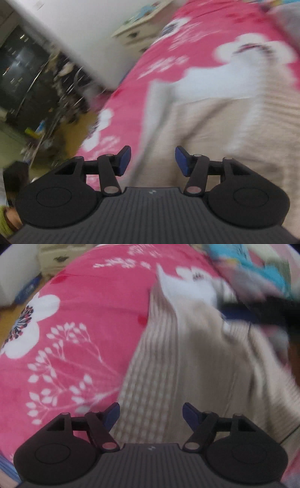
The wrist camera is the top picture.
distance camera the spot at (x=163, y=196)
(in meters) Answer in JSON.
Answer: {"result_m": 0.055}
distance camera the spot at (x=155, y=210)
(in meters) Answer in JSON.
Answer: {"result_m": 0.047}
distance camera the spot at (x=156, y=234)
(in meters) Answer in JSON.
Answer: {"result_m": 0.035}
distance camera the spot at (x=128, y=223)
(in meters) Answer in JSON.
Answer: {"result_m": 0.040}
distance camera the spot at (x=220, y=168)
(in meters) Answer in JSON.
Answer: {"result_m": 0.081}
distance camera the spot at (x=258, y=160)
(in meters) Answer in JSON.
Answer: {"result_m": 0.138}
